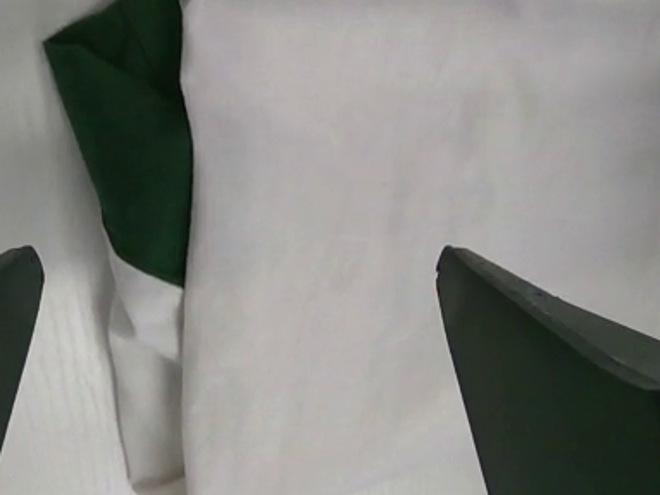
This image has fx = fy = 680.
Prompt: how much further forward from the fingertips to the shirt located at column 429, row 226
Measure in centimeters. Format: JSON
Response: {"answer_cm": 9.0}

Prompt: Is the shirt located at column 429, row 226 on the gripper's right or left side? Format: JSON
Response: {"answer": "right"}

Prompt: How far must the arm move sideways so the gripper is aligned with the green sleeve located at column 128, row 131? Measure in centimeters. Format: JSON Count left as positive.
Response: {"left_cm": 3.3}

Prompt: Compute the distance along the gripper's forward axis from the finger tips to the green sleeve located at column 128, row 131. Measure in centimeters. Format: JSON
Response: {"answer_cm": 7.4}

